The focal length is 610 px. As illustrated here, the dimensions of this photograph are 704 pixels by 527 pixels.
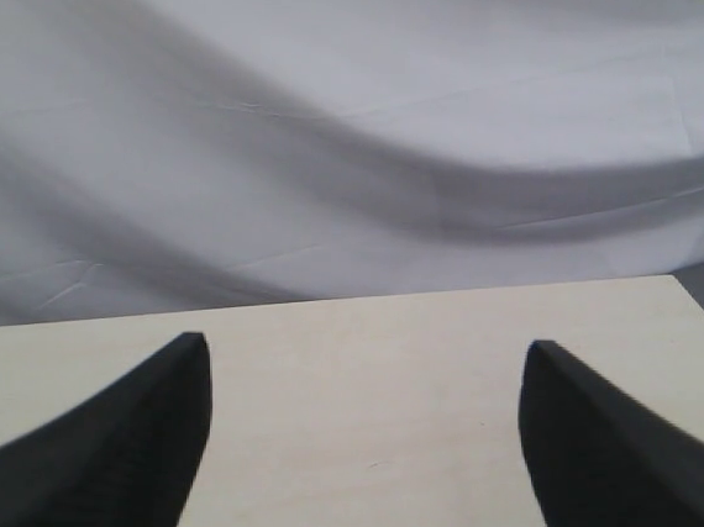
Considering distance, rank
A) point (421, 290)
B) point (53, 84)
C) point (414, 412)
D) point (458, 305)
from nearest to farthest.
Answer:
1. point (414, 412)
2. point (458, 305)
3. point (53, 84)
4. point (421, 290)

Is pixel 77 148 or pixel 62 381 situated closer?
pixel 62 381

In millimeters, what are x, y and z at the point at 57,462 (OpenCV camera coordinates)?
(-34, 23, 72)

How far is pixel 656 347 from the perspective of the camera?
1.774 feet

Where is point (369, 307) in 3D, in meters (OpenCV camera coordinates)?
(0.017, 0.043, 0.590)

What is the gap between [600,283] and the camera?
2.030ft

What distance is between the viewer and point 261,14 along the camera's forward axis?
68.4cm

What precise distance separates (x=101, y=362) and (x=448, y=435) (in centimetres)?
29.5

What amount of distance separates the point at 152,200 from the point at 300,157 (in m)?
0.206

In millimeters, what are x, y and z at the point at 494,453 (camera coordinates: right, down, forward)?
(104, 138, 456)

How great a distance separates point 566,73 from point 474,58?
0.130 metres

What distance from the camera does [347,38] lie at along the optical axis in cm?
71.9

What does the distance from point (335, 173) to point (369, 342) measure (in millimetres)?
329

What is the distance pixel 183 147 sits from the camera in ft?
2.533

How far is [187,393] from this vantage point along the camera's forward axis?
106mm

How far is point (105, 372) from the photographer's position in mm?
519

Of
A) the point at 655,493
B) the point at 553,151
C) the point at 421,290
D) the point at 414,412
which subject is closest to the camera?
the point at 655,493

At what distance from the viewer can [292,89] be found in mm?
737

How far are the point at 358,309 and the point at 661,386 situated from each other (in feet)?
0.864

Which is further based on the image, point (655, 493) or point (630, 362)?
point (630, 362)

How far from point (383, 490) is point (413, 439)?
0.159 ft

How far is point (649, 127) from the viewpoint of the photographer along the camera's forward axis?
83.4 cm

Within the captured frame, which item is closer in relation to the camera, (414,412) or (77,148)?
(414,412)
